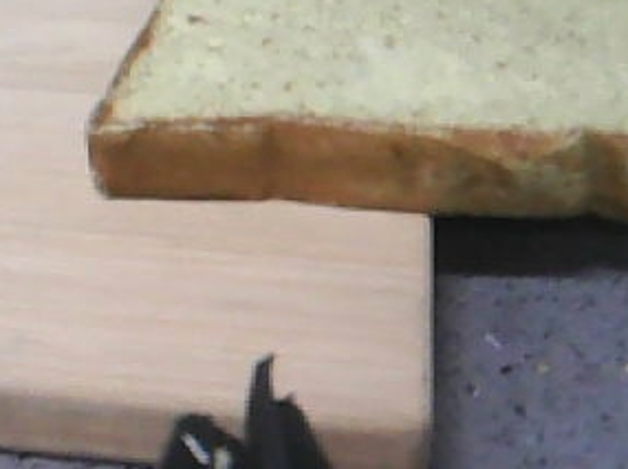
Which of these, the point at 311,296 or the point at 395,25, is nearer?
the point at 311,296

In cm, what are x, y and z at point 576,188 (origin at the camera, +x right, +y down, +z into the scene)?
(5.5, -1.0, 23.6)

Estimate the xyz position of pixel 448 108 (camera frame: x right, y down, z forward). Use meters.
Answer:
(0.029, -0.027, 0.239)

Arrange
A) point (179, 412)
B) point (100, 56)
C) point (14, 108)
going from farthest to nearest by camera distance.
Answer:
point (100, 56), point (14, 108), point (179, 412)

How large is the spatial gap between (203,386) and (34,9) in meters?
0.177

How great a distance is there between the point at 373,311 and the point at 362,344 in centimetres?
1.0

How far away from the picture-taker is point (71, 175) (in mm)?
246

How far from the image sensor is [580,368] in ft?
0.733

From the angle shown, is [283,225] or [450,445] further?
[283,225]

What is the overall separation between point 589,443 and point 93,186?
0.117 metres

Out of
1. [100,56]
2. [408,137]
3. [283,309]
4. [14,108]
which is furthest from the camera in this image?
[100,56]

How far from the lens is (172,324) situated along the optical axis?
20.3cm

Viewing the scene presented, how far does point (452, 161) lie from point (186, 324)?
0.224 ft

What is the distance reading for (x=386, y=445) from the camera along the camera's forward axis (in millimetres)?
187

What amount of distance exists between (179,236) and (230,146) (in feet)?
0.072

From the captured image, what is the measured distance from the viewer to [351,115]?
235 mm

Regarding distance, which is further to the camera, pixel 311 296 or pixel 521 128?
pixel 521 128

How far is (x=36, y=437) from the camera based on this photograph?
19.2cm

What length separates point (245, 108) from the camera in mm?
235

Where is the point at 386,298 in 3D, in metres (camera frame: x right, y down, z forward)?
(0.014, 0.012, 0.213)

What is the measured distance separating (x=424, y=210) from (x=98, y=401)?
86 millimetres

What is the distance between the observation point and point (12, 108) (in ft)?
0.892

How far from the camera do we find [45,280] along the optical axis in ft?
0.696
